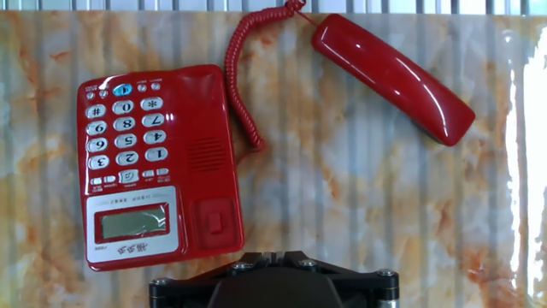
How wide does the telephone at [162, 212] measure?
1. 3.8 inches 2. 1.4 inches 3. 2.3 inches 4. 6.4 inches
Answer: 4
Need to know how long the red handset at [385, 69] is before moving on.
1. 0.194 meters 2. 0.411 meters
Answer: 1
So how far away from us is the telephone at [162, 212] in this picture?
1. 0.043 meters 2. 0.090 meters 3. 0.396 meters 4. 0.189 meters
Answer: 3
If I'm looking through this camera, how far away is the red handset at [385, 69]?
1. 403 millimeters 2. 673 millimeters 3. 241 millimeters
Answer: 1
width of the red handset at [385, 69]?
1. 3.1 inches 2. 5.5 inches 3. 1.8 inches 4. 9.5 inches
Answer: 3
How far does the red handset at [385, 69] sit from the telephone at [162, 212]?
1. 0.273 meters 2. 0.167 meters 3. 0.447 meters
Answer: 1
